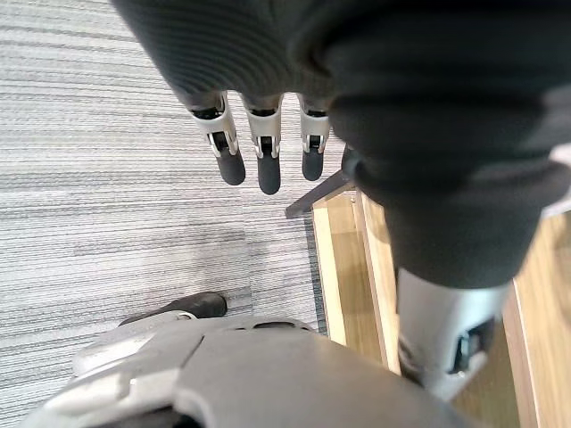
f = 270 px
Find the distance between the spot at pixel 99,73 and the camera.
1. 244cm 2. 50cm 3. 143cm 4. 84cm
2. 50cm
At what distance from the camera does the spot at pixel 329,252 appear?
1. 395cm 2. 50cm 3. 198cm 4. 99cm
2. 50cm
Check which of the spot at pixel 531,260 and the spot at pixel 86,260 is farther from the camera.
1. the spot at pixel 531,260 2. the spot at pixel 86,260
2. the spot at pixel 86,260
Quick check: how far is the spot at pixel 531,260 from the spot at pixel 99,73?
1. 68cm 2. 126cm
1. 68cm
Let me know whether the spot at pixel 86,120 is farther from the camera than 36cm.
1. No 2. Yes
2. Yes
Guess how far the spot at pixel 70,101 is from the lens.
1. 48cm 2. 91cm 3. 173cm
1. 48cm
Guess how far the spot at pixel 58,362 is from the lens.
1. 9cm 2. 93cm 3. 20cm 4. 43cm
4. 43cm
